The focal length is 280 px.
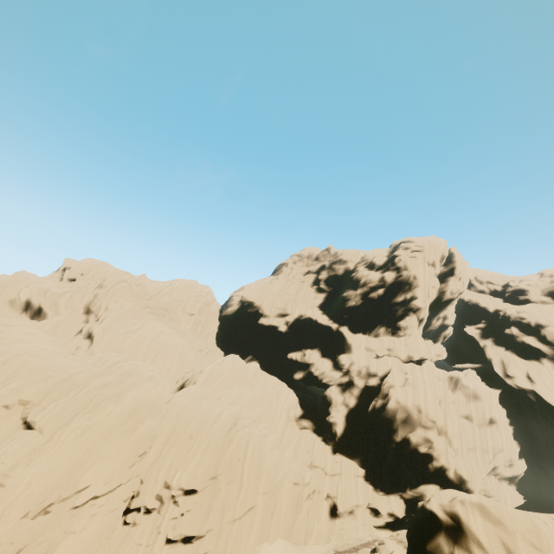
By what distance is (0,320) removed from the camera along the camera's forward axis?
1113 inches

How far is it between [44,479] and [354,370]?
1187 inches

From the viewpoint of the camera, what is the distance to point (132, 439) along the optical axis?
765 inches

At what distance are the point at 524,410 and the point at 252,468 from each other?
3627cm

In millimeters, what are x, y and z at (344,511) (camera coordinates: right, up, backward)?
(6796, -23418, -27703)

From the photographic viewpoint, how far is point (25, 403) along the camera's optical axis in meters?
18.5

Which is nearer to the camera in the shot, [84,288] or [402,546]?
[402,546]

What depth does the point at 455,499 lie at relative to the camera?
9930mm

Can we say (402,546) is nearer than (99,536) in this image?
Yes

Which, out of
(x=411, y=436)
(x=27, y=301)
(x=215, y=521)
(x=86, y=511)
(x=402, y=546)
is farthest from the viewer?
(x=27, y=301)

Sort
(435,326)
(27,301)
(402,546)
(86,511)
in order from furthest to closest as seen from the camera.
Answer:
(435,326), (27,301), (86,511), (402,546)

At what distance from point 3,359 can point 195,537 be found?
17.8m

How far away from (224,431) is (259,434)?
17.7 feet

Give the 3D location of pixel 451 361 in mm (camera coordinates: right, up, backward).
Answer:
(33295, -16110, -52875)

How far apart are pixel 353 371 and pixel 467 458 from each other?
50.4 ft

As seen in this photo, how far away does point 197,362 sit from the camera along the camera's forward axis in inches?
1618

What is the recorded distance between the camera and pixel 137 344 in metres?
31.4

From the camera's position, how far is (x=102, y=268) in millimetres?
48625

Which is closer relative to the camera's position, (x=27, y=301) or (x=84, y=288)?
(x=27, y=301)

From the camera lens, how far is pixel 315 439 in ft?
106

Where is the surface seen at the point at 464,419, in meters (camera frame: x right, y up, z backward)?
(22.77, -17.30, -33.66)

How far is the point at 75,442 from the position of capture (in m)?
16.8

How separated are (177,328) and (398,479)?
112 ft
